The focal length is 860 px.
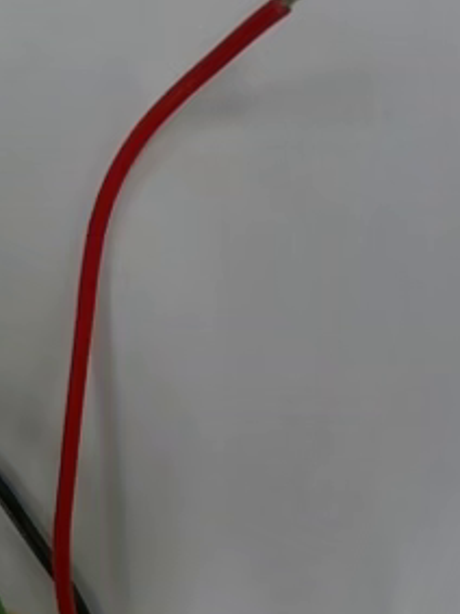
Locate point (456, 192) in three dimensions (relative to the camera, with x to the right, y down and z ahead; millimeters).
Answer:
(24, -12, 94)

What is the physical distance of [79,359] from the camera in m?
0.095

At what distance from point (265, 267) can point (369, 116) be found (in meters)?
0.019

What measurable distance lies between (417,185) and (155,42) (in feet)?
0.102

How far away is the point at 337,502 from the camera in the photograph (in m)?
0.101

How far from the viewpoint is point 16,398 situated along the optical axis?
97 mm

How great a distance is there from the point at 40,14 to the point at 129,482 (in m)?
0.052

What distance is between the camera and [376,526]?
10.2 centimetres

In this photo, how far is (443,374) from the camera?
9.8 centimetres

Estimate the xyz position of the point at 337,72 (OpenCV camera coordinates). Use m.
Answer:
(0.011, -0.024, 0.090)

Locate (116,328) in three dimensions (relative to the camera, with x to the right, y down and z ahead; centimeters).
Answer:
(-1.3, 0.3, 9.6)

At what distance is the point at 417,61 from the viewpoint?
9.1 cm

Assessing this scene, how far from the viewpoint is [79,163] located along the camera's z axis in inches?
3.60

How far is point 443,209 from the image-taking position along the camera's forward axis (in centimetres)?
9.4

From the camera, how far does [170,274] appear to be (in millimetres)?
94

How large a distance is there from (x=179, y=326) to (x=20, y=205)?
0.022 meters
